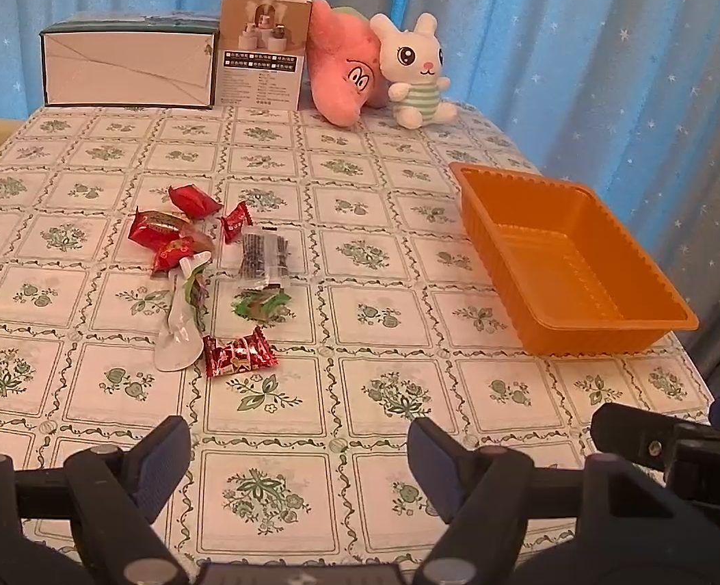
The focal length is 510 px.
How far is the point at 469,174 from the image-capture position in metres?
0.590

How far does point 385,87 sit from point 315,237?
0.417 m

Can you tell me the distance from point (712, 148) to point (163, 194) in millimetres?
1245

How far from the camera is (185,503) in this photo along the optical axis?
0.286 metres

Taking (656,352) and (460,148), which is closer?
(656,352)

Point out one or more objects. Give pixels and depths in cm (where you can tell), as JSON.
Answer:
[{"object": "product carton", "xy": [263, 51], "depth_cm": 70.9}, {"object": "white wrapper", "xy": [181, 335], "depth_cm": 37.6}, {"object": "white bunny plush", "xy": [417, 75], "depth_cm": 75.2}, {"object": "white box", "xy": [130, 68], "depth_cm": 65.9}, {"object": "orange plastic tray", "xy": [622, 318]}, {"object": "pink plush", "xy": [345, 68], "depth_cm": 75.3}]

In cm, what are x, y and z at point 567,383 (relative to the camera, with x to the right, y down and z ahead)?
(19.2, 8.2, 43.9)

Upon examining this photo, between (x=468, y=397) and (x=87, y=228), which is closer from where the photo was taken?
(x=468, y=397)

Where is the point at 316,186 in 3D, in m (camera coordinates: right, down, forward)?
(-0.051, -0.128, 0.606)

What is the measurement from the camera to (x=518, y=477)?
0.295ft

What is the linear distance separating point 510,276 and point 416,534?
255mm

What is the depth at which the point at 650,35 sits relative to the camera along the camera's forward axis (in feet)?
2.813

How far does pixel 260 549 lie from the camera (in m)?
0.276

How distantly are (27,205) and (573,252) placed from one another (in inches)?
25.90

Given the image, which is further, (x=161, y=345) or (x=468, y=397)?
(x=468, y=397)

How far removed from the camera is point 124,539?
2.46 inches

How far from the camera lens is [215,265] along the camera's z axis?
1.514 ft

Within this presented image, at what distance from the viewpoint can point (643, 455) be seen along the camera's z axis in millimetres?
157
